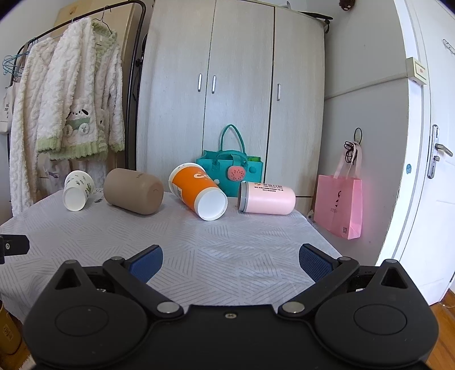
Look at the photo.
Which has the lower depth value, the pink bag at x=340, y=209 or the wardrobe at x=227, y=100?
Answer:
It looks like the pink bag is nearer.
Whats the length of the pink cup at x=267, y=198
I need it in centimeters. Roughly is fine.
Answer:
around 12 cm
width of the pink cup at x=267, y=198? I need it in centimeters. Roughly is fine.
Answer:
About 6 cm.
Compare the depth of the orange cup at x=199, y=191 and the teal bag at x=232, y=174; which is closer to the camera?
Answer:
The orange cup is nearer.
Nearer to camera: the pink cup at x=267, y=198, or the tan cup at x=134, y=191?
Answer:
The tan cup is closest.
